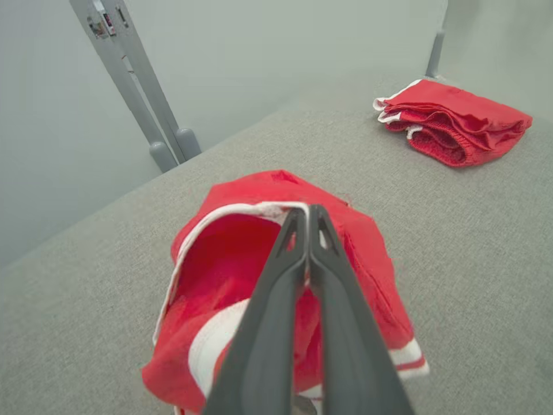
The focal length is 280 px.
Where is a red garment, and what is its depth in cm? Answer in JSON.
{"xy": [464, 128], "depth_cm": 32.8}
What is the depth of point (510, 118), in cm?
35.5
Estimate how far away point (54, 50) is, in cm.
44.3
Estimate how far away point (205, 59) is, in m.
0.627
